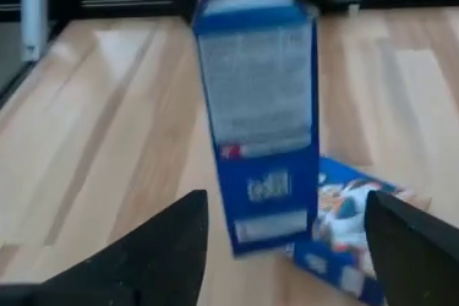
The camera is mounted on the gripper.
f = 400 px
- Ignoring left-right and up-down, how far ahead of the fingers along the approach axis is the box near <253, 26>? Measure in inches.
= 1.1
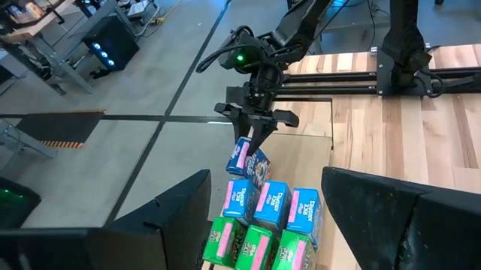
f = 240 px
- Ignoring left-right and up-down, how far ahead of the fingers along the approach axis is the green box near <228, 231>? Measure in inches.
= 9.2
